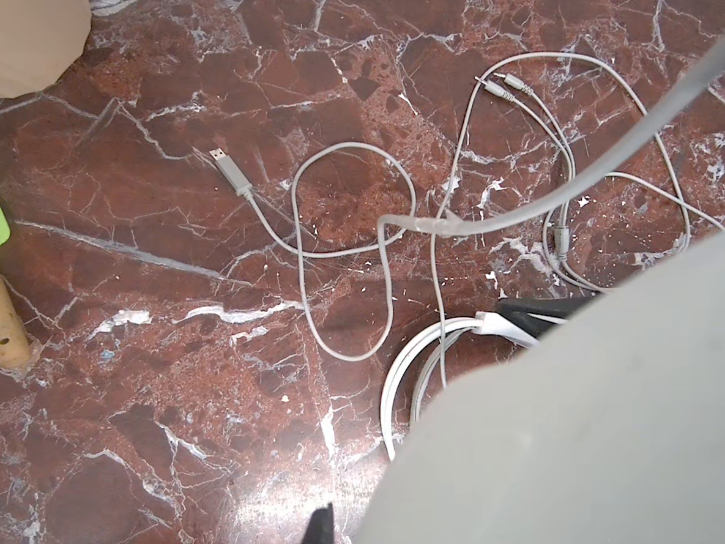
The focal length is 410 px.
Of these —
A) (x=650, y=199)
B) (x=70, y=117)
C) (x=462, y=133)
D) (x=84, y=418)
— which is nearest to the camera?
(x=84, y=418)

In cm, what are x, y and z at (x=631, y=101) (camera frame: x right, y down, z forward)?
(31.5, -18.4, 50.3)

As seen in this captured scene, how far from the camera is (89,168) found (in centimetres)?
37.9

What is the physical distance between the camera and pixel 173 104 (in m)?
0.401

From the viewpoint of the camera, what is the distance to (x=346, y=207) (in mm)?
421

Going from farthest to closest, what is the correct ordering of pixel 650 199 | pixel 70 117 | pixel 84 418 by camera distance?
pixel 650 199 > pixel 70 117 > pixel 84 418

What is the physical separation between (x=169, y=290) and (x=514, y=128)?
1.291ft

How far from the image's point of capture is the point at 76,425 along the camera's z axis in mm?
350

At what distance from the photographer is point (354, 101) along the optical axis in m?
0.437

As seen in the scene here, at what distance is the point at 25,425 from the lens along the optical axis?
34.2cm

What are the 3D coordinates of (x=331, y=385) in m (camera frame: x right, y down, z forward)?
(-0.030, 0.105, 0.396)

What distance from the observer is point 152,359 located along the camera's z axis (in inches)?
14.51

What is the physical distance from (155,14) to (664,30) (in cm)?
57.7

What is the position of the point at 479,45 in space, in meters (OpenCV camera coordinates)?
(0.129, -0.230, 0.472)

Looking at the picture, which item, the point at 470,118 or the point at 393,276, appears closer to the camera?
the point at 393,276

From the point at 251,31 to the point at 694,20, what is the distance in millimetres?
535

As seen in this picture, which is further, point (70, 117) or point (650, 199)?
point (650, 199)

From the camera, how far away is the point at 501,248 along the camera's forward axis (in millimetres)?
448

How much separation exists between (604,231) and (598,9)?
9.72 inches

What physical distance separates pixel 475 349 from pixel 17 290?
1.417ft

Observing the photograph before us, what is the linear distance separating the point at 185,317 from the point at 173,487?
0.471ft

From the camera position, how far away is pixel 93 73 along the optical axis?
391 mm

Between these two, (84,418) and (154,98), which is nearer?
(84,418)
